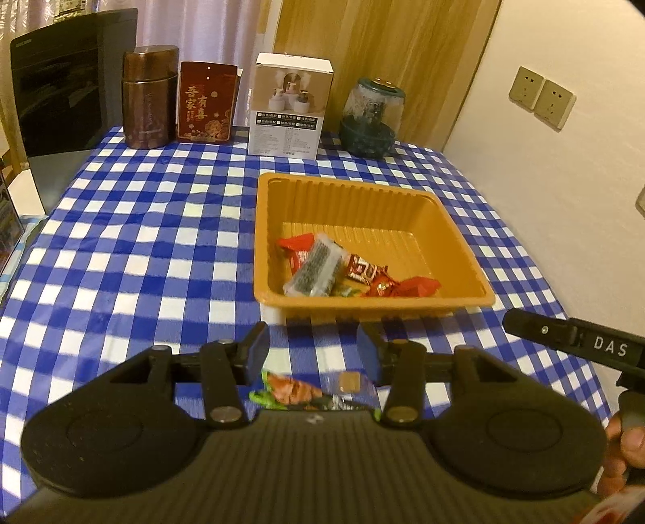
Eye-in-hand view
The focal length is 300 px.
Which sits closer to the camera, the spot at pixel (x=344, y=38) or the spot at pixel (x=69, y=262), in this frame? Answer in a sentence.
The spot at pixel (x=69, y=262) is the nearer one.
When you look at this picture and think about how far things are from the camera, which would you say is nearer, the spot at pixel (x=166, y=281) or the spot at pixel (x=323, y=156)? Tell me briefly.
the spot at pixel (x=166, y=281)
How far from the camera would you say the spot at pixel (x=453, y=215) is? Answer in inches. Tell me briefly.
Depth: 21.1 inches.
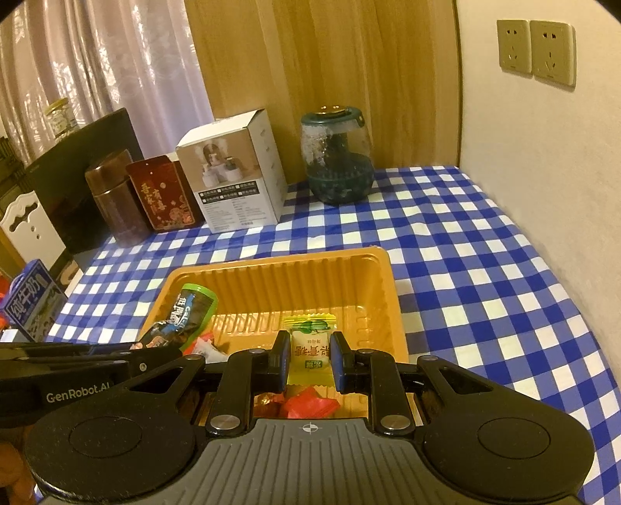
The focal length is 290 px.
Which sits closer to the camera, the spot at pixel (x=443, y=156) or the spot at pixel (x=203, y=188), in this frame? Answer in a sentence.
The spot at pixel (x=203, y=188) is the nearer one.
When you look at this picture and think about how far things are from the camera, which would you say is nearer, the spot at pixel (x=307, y=269) or the spot at pixel (x=481, y=389)? Tell me briefly.
the spot at pixel (x=481, y=389)
How far from the camera would you say the spot at pixel (x=329, y=140) is? Answer in inches. Tell me briefly.
Depth: 16.6 inches.
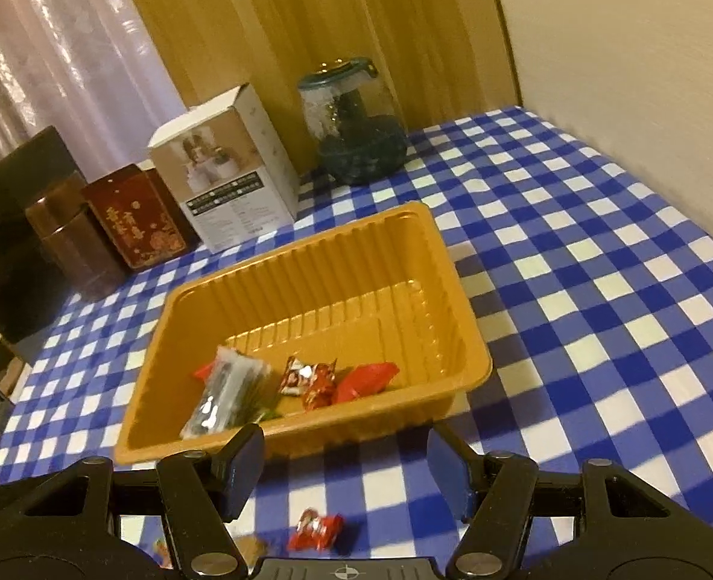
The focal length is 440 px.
Which sits closer to the camera, the spot at pixel (x=166, y=58) or the spot at pixel (x=538, y=446), in this frame? Answer in a sentence.
The spot at pixel (x=538, y=446) is the nearer one.
When you look at this picture and think about how far things are from the camera, which would you say is nearer, the spot at pixel (x=232, y=497) or the spot at pixel (x=172, y=250)? Tell me briefly.
the spot at pixel (x=232, y=497)
How far from the camera would you say the spot at pixel (x=631, y=455) is? Answer in inches. Tell me briefly.
Depth: 8.9 inches.
